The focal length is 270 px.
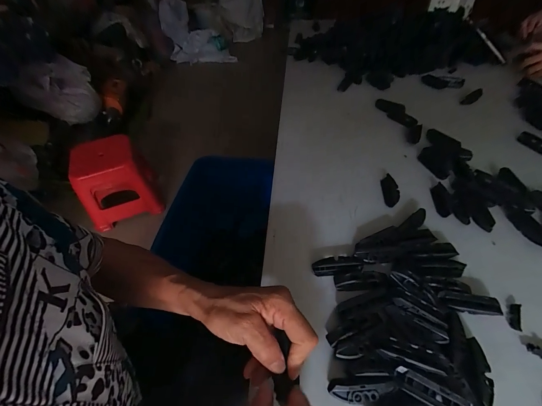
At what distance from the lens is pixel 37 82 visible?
4.018 ft

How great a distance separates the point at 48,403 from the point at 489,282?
0.487 meters

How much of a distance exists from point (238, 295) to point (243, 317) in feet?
0.071

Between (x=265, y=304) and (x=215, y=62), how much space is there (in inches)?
106.06

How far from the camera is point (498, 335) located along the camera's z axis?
322mm

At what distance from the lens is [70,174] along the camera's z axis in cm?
104.9

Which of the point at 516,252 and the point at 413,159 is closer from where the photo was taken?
the point at 516,252

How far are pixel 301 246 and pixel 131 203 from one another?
0.982 metres

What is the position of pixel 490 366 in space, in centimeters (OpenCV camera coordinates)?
(24.0, 18.0, 29.8)

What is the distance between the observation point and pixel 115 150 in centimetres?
111.9

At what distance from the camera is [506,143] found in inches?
21.90

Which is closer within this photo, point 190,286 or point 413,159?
point 190,286

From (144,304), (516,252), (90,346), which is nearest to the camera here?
(90,346)

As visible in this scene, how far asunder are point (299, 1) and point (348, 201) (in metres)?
2.581

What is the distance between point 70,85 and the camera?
1.375 m

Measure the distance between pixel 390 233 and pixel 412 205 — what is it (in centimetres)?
8.8

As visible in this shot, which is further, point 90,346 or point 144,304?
point 144,304

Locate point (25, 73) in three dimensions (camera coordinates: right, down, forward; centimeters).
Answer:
(-106.9, -56.1, 118.1)

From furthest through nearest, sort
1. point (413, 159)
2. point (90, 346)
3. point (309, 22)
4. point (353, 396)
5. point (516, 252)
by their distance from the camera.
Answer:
point (309, 22)
point (413, 159)
point (516, 252)
point (353, 396)
point (90, 346)

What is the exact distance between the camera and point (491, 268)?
382 millimetres

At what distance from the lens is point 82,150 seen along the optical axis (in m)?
1.110

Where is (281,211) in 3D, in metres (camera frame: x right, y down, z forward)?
(0.018, 0.014, 0.455)

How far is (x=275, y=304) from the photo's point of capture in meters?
0.240
